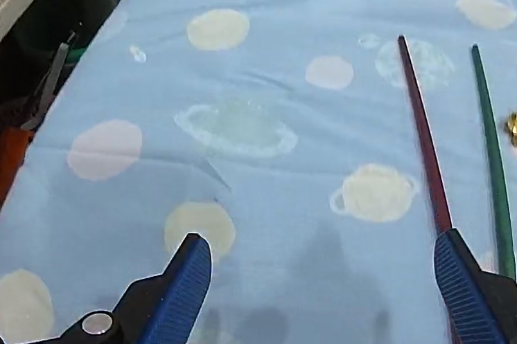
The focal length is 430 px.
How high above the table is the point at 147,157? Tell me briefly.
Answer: Measured up from the table, the point at 147,157 is at 0.0 centimetres.
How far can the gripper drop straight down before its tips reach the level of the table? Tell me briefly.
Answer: The fingertips are 6.1 centimetres off the table.
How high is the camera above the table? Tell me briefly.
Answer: The lens's height over the table is 18.4 centimetres.
